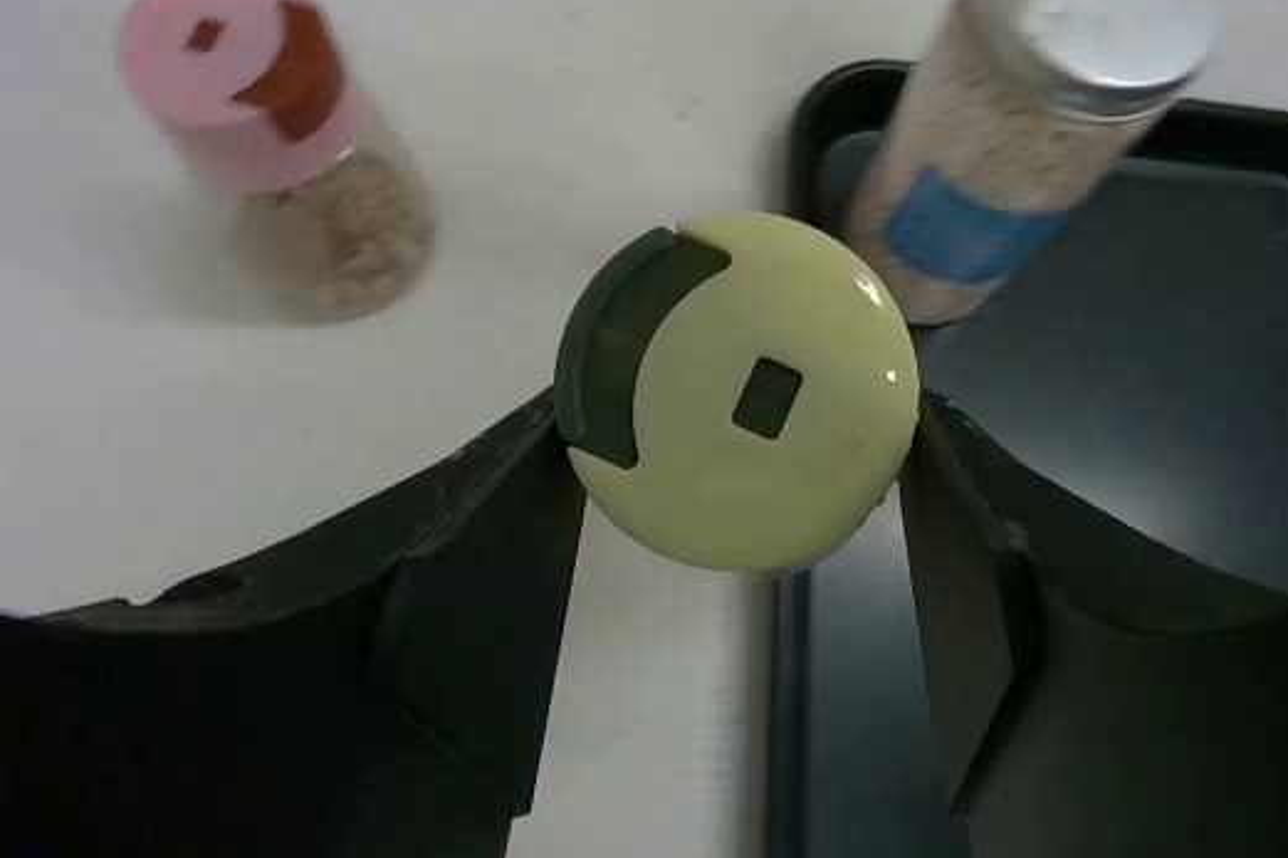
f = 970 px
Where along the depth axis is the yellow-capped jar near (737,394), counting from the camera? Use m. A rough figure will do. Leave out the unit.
0.12
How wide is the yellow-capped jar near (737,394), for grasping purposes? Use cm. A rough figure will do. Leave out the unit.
5
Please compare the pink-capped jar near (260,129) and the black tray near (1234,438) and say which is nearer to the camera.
pink-capped jar
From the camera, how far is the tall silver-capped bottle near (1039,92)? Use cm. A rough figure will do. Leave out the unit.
21
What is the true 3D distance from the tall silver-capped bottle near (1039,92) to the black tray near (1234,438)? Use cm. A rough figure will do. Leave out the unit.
19
